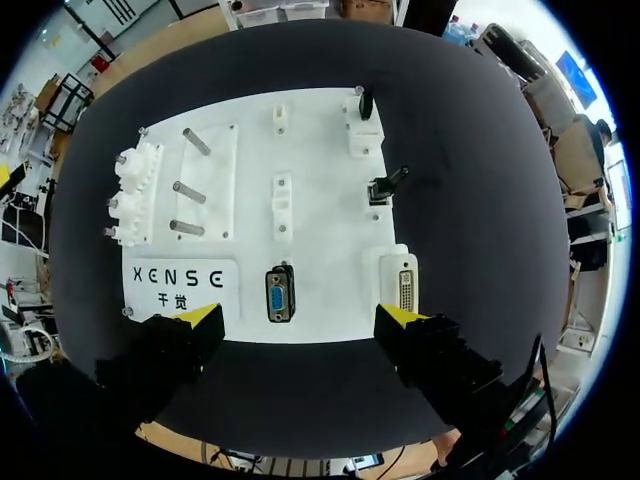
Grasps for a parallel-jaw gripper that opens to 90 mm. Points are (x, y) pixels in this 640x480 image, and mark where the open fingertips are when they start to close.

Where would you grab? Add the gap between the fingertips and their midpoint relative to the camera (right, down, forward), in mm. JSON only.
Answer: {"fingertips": [[263, 121], [298, 120]], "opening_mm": 35, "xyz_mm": [-27, -111, 186]}

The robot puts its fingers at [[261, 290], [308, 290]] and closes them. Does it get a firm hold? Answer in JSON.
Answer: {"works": true}

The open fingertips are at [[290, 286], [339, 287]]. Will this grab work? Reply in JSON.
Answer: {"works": false, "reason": "finger_hits_object"}

